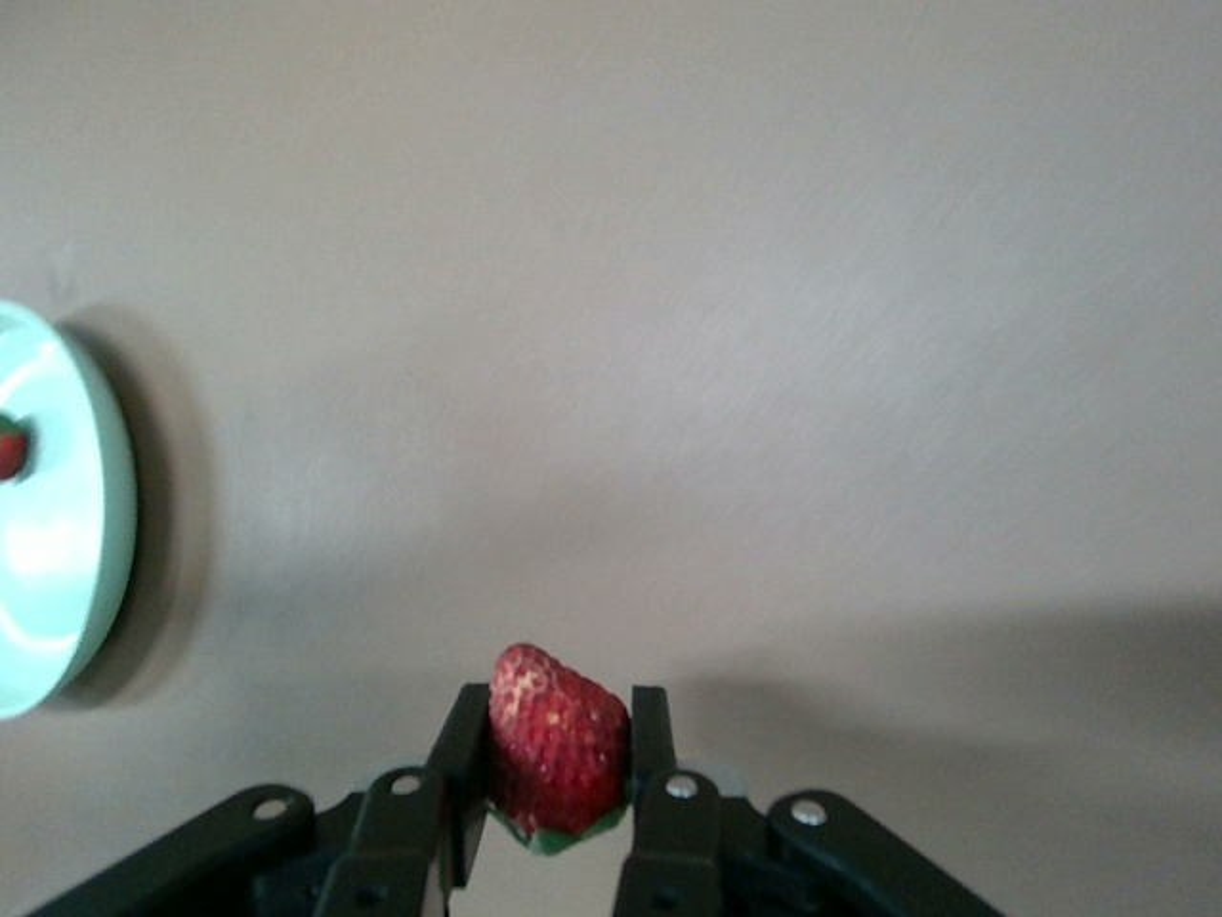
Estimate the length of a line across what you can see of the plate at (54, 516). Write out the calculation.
Actual size ≈ 15.5 cm
Edge pixels: (69, 337), (69, 682)
Apparent size = 682 - 337 = 345 px
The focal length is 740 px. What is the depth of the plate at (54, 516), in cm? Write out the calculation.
Depth = focal length · actual size / apparent size = 740 · 15.5 / 345 = 33.2 cm
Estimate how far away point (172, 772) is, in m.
0.329
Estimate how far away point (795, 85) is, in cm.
20.4
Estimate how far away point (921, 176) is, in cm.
18.9
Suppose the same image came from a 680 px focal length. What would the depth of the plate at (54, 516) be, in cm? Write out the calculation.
Depth = focal length · actual size / apparent size = 680 · 15.5 / 345 = 30.6 cm
